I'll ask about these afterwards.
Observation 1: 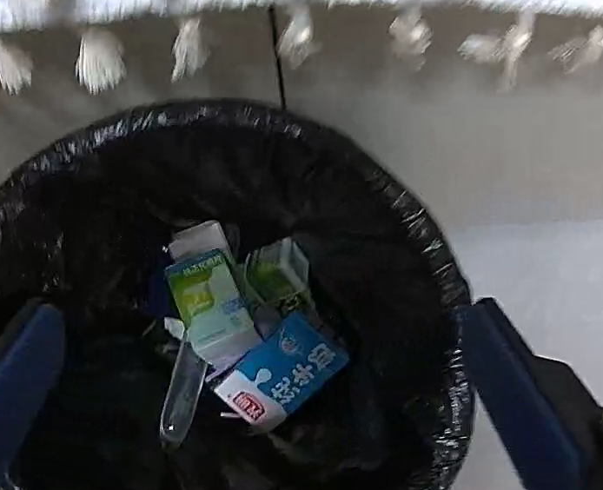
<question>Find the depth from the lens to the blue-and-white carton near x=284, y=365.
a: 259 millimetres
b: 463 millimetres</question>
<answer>b</answer>
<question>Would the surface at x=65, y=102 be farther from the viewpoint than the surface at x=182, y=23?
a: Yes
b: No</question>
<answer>a</answer>
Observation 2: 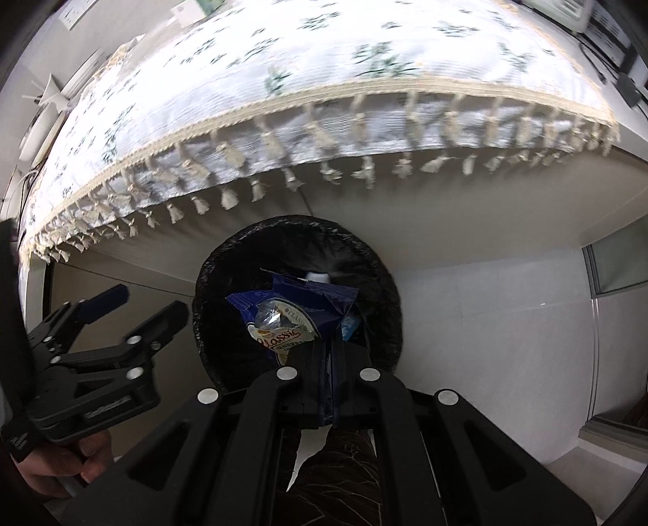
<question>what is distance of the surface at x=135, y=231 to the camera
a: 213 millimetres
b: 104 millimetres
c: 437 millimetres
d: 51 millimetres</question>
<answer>a</answer>
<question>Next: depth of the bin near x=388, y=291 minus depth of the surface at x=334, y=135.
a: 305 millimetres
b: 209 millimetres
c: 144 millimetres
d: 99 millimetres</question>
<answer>c</answer>
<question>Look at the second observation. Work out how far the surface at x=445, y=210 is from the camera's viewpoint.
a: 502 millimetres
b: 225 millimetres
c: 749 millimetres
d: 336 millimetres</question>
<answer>d</answer>
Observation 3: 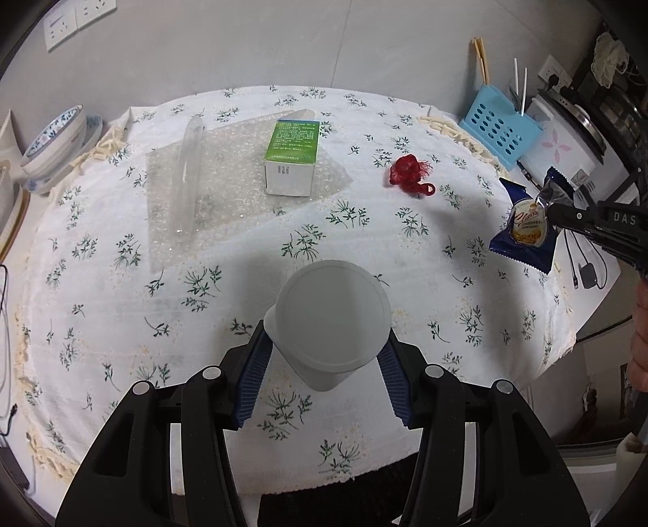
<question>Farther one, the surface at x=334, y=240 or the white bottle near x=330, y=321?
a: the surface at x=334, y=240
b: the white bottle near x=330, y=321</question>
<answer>a</answer>
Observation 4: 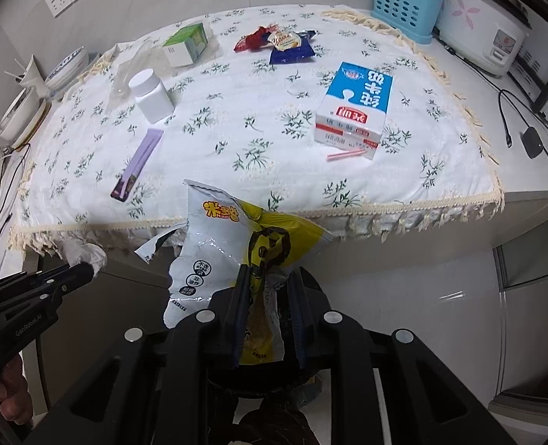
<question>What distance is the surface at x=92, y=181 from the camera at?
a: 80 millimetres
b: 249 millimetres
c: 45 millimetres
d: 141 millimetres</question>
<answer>b</answer>
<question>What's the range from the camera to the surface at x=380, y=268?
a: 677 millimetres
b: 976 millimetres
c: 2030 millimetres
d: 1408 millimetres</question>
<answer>b</answer>
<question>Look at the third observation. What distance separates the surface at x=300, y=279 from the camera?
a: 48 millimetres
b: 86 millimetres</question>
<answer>b</answer>
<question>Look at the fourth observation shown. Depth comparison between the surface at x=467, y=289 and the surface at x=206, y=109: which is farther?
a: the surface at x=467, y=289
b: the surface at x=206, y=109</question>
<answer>a</answer>
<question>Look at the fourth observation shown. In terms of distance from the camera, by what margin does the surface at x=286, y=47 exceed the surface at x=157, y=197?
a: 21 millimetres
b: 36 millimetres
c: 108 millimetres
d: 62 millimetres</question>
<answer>d</answer>
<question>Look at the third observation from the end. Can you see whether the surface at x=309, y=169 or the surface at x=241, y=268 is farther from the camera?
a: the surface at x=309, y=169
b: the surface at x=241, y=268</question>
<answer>b</answer>
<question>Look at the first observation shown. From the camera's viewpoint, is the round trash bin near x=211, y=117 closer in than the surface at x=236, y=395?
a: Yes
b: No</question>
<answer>a</answer>
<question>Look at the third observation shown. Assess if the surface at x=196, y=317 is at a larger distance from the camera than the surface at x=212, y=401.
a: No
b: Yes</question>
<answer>b</answer>
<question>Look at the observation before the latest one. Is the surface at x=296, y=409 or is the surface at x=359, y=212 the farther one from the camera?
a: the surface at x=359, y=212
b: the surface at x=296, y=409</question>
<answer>a</answer>
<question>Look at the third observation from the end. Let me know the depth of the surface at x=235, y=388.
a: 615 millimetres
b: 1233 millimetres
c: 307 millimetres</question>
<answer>c</answer>
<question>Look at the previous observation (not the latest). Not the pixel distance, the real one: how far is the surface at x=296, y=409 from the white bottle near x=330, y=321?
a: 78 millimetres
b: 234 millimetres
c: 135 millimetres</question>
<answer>c</answer>
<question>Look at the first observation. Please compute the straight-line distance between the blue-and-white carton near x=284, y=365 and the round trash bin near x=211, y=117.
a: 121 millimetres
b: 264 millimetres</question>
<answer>b</answer>
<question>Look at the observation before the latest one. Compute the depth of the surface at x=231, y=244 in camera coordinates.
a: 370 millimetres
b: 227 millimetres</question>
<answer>b</answer>
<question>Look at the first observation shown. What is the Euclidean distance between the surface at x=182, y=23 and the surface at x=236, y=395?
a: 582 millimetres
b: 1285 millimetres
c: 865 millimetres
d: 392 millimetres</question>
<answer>d</answer>
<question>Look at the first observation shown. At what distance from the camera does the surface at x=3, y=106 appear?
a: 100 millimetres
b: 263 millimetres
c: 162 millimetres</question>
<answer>b</answer>
